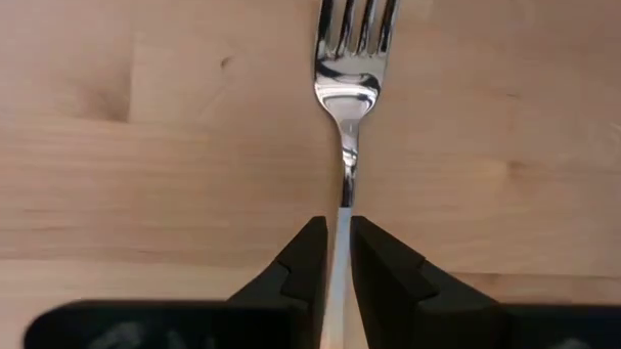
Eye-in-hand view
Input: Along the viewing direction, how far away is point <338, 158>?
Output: 11.8 cm.
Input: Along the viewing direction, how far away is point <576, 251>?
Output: 14.0 cm.
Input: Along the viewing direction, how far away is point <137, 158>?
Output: 10.6 cm.
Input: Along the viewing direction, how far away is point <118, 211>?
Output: 10.8 cm.
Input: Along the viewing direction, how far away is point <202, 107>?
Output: 10.8 cm.
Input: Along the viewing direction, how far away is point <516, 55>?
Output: 12.4 cm.
